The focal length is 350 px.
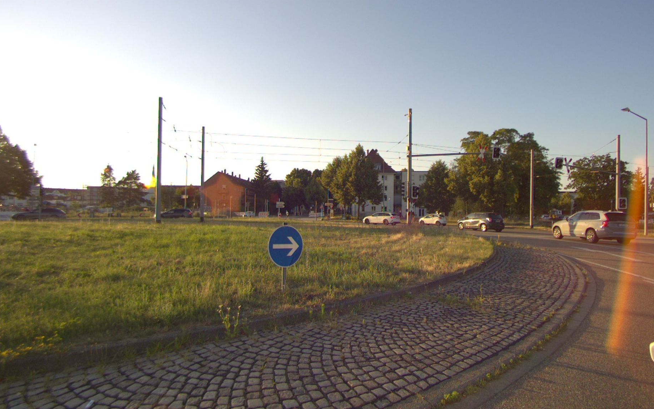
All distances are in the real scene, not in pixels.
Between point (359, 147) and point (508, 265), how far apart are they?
51.6 m

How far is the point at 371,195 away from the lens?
56471mm

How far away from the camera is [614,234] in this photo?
18445 millimetres

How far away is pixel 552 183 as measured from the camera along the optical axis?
2284 inches

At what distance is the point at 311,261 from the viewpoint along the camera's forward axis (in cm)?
756

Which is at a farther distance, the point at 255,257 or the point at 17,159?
the point at 17,159

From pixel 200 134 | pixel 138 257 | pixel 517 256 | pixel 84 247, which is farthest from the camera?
pixel 200 134

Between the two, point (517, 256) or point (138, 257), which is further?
point (517, 256)

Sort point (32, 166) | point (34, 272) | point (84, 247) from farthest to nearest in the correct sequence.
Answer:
point (32, 166), point (84, 247), point (34, 272)

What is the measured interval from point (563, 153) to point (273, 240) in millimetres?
33577

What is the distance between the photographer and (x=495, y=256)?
33.7ft

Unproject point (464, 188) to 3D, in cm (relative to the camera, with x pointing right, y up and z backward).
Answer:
(1888, 209, -4845)

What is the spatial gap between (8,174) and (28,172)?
668 cm

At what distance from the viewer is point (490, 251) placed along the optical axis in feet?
34.5

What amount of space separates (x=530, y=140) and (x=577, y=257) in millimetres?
43355

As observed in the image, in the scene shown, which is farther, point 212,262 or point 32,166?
point 32,166

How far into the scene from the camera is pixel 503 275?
7.32 metres

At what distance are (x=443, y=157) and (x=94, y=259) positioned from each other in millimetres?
59698

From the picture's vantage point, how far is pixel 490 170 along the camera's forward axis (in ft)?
145

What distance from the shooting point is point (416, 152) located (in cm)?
2647

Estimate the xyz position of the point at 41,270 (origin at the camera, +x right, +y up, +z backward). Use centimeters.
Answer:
(-485, -108, -598)

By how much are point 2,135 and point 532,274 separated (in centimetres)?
7548

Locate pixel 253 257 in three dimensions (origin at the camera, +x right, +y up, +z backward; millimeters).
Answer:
(-1550, -1075, -7449)
